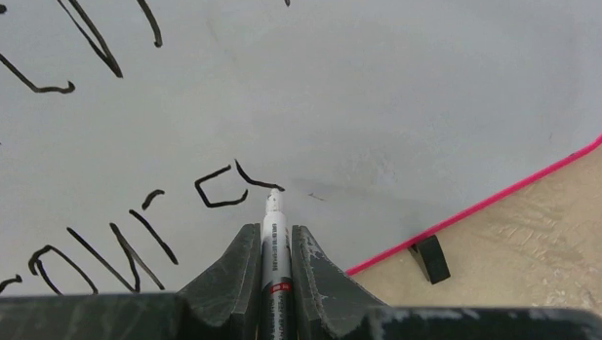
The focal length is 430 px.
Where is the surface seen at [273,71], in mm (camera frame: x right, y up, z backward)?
(-13, 45, -193)

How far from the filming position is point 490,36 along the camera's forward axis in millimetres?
207

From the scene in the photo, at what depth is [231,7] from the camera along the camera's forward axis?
0.571ft

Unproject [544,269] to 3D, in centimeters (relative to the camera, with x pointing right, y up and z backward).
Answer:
(15.1, -6.2, -26.7)

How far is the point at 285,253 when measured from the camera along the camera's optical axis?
0.396 ft

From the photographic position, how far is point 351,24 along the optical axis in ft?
0.62

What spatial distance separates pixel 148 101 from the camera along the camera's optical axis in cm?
18.8

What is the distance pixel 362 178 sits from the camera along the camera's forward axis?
23.6cm

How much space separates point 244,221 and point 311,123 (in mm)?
68

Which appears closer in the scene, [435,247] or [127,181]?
[127,181]

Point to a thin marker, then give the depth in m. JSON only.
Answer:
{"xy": [273, 260], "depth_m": 0.117}

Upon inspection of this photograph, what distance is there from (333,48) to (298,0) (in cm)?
2.7

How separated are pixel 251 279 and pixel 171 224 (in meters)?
0.15

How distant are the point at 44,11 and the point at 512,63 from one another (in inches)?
8.52

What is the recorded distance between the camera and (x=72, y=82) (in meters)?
0.18

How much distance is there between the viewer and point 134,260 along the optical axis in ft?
0.77

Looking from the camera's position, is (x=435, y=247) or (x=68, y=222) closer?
(x=68, y=222)

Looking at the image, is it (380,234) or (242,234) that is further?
(380,234)
